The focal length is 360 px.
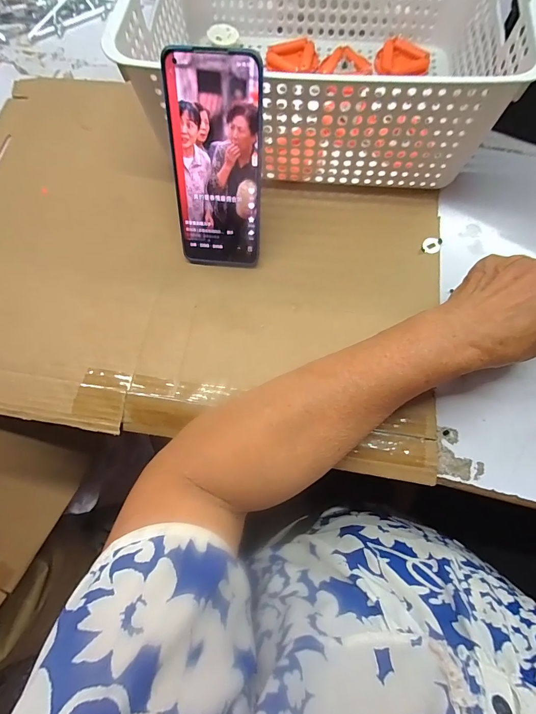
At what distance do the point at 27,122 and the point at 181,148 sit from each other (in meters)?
0.282

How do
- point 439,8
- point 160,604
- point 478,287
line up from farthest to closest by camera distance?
point 439,8
point 478,287
point 160,604

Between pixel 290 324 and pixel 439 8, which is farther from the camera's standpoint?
pixel 439 8

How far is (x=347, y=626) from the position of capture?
0.220 metres

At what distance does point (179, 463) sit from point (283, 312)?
167 mm

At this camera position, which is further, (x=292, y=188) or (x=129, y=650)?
(x=292, y=188)

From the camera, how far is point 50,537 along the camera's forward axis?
1.899 ft

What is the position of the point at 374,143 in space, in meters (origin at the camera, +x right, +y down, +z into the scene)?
(0.099, -0.198, 0.333)

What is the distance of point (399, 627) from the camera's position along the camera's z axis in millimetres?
224

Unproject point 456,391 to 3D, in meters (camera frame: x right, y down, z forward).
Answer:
(0.167, 0.030, 0.319)

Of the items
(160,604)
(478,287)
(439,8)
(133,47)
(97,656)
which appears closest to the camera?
(97,656)

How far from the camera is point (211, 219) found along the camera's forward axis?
1.107 ft

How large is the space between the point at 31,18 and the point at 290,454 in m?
0.691

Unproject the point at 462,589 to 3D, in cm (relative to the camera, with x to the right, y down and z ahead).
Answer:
(14.9, 17.8, 27.5)

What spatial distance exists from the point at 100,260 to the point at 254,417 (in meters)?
0.246

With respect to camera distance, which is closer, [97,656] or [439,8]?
[97,656]

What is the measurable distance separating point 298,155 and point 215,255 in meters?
0.127

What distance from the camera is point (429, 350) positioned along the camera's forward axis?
0.825 feet

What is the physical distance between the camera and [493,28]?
34.9cm

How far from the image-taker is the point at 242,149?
0.974 feet

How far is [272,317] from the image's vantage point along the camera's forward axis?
34.5 cm

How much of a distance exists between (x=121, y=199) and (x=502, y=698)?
504 mm

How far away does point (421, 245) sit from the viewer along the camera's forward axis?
0.367m
